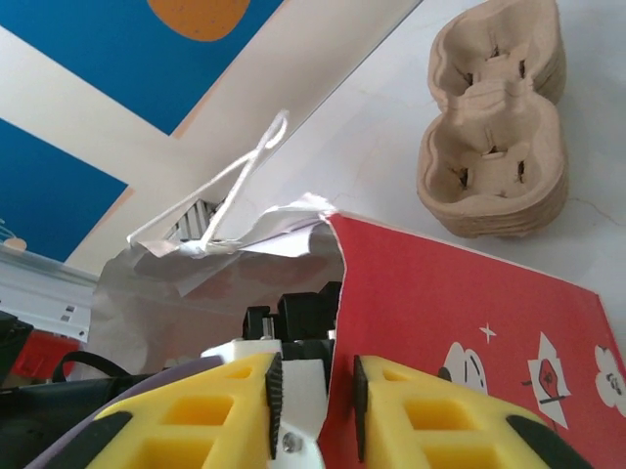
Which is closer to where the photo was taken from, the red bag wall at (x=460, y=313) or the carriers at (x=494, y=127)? the red bag wall
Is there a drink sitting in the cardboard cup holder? No, the cup holder is empty.
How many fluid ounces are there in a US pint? 16 fluid ounces
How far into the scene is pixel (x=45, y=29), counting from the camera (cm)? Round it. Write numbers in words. fifty-two centimetres
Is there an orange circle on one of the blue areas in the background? Yes, there is an orange circle on the blue area at the top.
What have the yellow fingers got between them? the edge of a red paper bag
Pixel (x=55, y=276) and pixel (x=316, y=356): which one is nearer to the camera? pixel (x=316, y=356)
